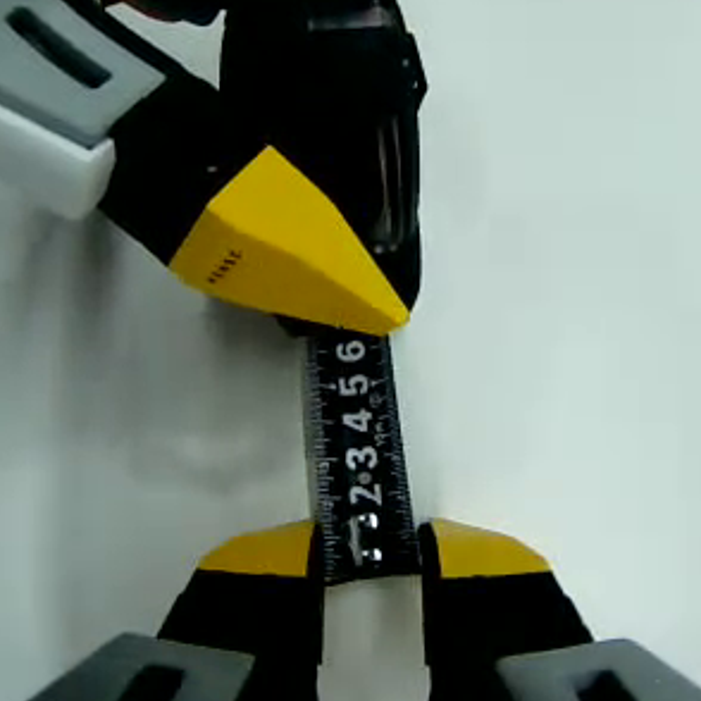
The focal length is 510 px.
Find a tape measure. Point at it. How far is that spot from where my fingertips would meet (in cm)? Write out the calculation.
Where the fingertips would meet: at (392, 519), depth ≈ 12.5 cm
Tape measure: at (363, 509), depth ≈ 11.3 cm
Ahead = object depth − fingertip depth = 11.3 − 12.5 = -1.2 cm
Right of the fingertips ≈ -0.7 cm
Down from the fingertips ≈ -0.9 cm
Distance = √(ahead² + right² + down²) = √((-1.2)² + (-0.7)² + (-0.9)²) = 1.7 cm
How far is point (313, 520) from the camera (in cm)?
10.6
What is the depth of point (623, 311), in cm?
15.4
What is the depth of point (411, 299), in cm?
12.7
